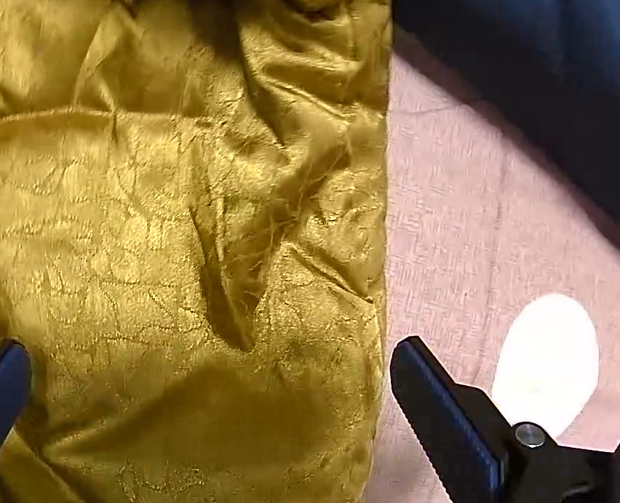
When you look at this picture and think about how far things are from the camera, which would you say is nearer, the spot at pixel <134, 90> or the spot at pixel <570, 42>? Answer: The spot at pixel <134, 90>
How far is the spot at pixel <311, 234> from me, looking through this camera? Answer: About 0.163 m
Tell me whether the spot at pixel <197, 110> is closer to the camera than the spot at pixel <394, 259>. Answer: Yes
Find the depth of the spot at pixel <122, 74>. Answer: About 0.150 m
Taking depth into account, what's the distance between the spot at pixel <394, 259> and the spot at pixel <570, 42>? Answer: About 0.141 m
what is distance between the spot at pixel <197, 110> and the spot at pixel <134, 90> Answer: About 0.026 m
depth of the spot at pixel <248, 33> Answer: About 0.151 m
